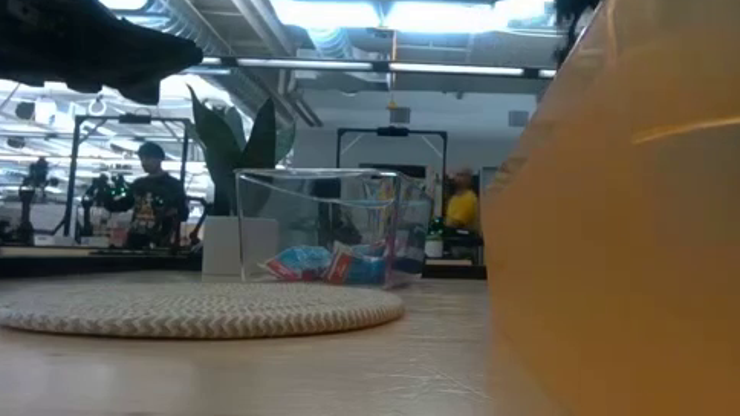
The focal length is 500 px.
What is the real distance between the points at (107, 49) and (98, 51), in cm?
0.6
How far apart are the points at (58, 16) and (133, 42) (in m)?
0.046
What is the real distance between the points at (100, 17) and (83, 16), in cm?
1.2
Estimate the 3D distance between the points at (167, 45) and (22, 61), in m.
0.090
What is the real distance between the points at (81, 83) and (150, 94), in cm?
7.8
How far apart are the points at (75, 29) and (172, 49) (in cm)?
6.0
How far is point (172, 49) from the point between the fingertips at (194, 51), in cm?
1.8
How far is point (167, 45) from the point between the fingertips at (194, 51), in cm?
2.0
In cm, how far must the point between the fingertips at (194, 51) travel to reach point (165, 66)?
2.9
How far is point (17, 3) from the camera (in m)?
0.315
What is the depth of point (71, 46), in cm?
35.0
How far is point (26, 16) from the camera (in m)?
0.323
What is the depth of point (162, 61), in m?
0.382
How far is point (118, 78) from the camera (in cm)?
40.5
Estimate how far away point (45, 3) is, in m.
0.361
